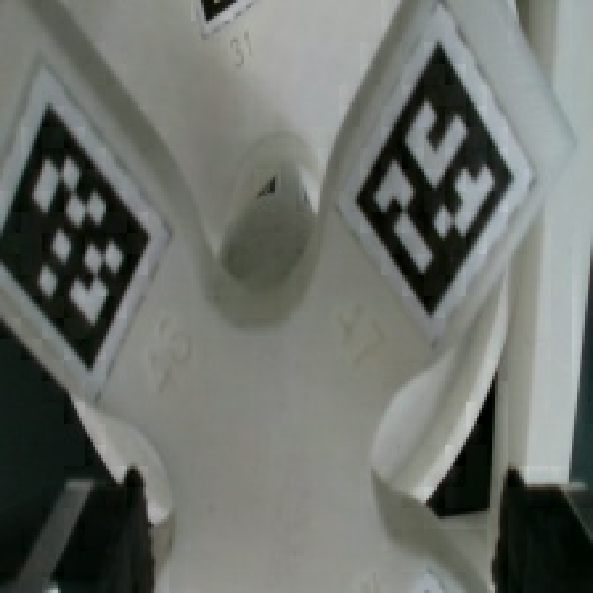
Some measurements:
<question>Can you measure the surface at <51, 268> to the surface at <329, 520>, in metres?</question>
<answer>0.060 metres</answer>
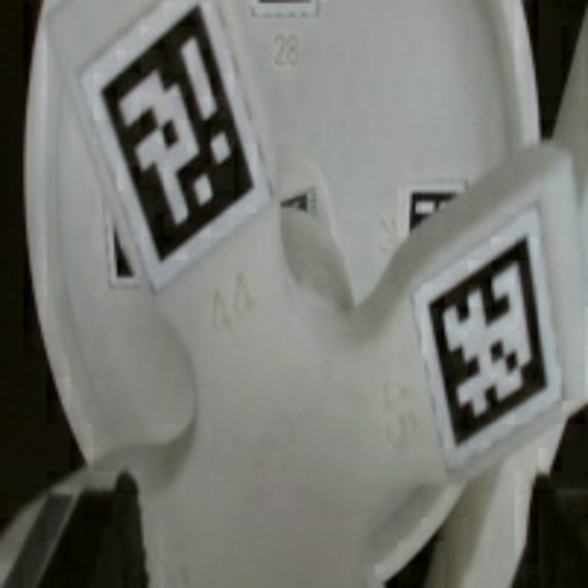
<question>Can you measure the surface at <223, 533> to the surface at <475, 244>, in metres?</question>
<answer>0.062 metres</answer>
